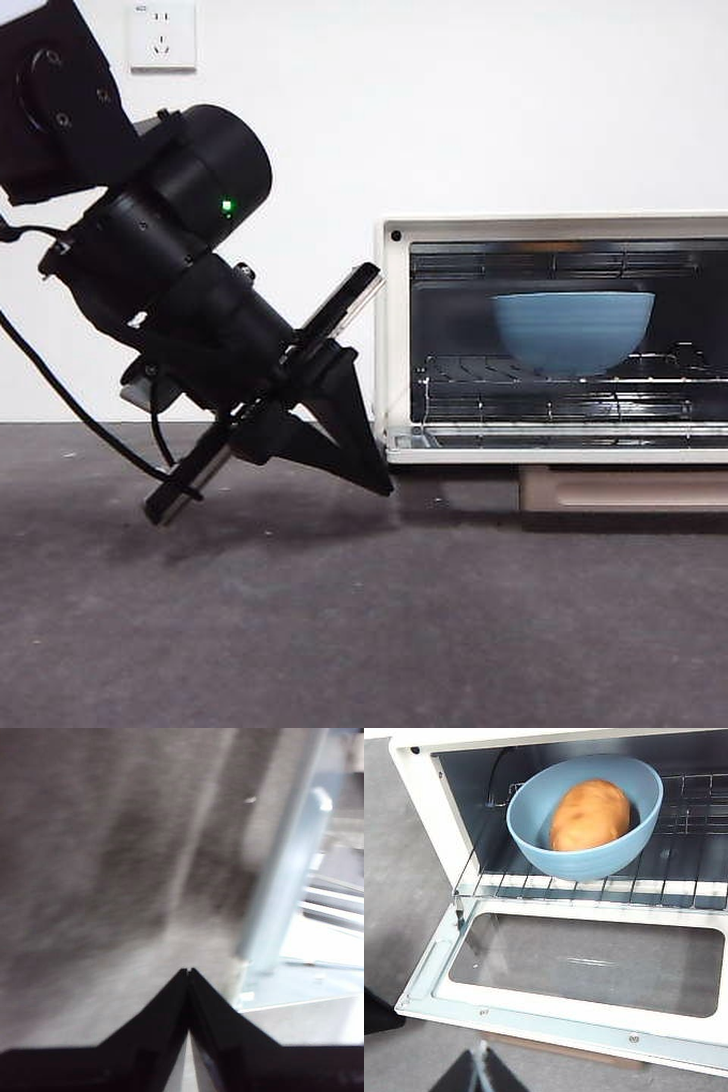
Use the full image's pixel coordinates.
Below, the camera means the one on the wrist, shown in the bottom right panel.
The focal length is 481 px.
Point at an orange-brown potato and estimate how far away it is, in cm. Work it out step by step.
Position in the image: (590, 815)
Edge pixels: (552, 822), (629, 806)
Apparent size = √((629 − 552)² + (822 − 806)²) = 79 px
Real size ≈ 6.1 cm
Depth = focal length × real size ÷ apparent size = 481 × 6.1 ÷ 79 = 37.1 cm
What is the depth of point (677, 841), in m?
0.43
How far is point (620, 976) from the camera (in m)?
0.44
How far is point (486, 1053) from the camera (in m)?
0.13
